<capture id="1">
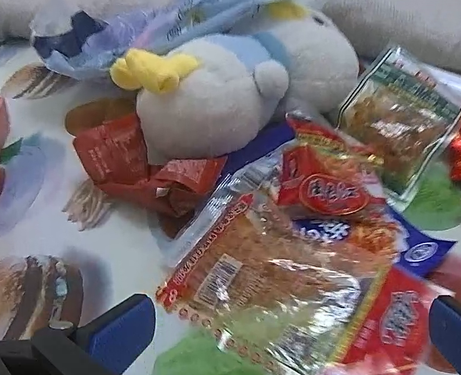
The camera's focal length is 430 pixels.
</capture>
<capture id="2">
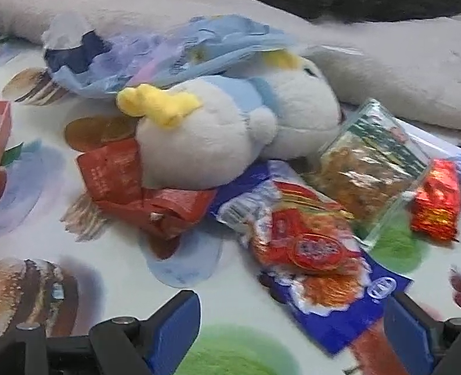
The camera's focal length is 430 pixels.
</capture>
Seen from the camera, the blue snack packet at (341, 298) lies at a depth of 34 cm.
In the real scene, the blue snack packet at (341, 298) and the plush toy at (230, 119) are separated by 17 cm, point to point.
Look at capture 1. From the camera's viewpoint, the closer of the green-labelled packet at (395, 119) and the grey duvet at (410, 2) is the green-labelled packet.
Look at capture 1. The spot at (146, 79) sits 28 cm from the camera.
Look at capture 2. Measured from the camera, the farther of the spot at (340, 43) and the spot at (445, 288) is the spot at (340, 43).
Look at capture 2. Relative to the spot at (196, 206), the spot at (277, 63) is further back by 8 cm.
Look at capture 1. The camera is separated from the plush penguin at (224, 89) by 30 cm.
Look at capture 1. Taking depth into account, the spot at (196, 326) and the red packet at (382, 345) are 11 cm apart.
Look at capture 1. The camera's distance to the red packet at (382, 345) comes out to 23 cm.
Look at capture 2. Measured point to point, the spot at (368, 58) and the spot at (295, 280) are 37 cm apart.
